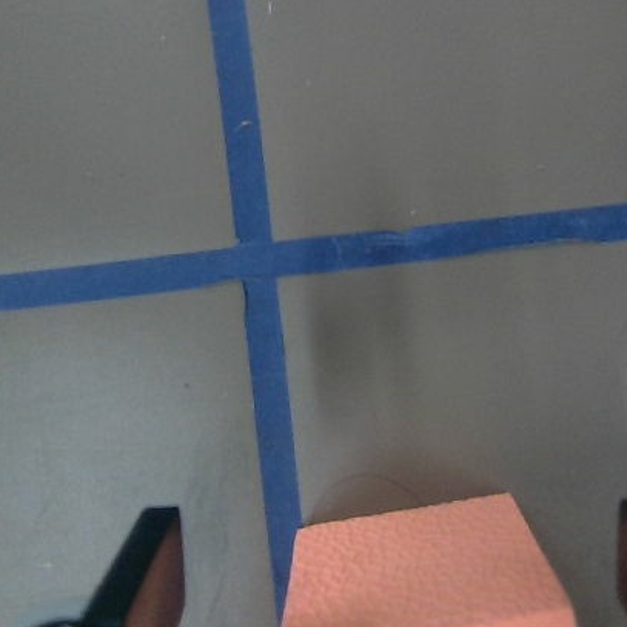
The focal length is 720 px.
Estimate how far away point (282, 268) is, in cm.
19.6
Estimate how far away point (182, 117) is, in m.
0.194
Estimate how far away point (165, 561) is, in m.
0.134
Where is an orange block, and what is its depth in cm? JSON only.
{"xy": [459, 564], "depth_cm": 16.2}
